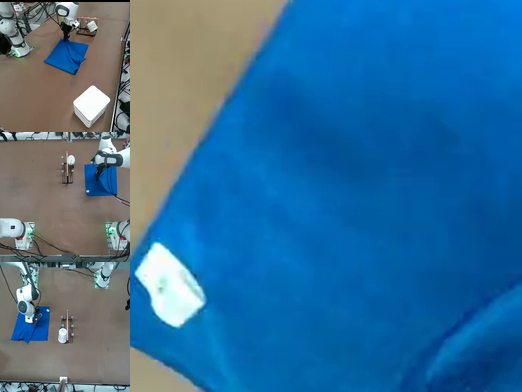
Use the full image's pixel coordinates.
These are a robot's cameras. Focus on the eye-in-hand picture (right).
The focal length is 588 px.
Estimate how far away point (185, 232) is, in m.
0.255
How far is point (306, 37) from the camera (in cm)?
21.3
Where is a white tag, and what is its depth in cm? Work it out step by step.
Location: (170, 285)
Edge pixels: (142, 261), (194, 314)
Apparent span = √((194 − 142)² + (314 − 261)²) = 74 px
Real span ≈ 3.3 cm
Distance = focal length × real span ÷ apparent span = 588 × 3.3 ÷ 74 = 26.2 cm
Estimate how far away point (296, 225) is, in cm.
24.4
